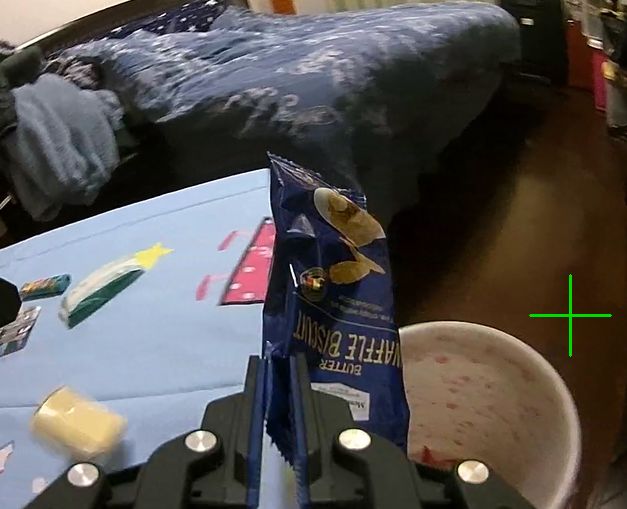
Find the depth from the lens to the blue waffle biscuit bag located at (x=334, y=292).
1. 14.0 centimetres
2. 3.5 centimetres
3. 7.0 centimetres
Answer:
1
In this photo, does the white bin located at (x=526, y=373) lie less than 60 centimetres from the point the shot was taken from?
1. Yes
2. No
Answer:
1
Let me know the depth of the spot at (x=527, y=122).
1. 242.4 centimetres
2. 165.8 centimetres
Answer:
2
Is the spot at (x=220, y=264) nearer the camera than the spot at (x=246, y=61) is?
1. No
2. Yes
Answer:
2
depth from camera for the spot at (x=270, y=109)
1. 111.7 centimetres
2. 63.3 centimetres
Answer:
2
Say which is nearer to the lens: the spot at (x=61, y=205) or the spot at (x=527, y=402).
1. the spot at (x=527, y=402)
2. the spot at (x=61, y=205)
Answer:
1
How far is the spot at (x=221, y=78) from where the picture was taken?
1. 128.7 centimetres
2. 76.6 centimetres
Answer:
2
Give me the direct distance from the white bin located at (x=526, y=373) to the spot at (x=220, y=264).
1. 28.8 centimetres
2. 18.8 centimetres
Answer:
1
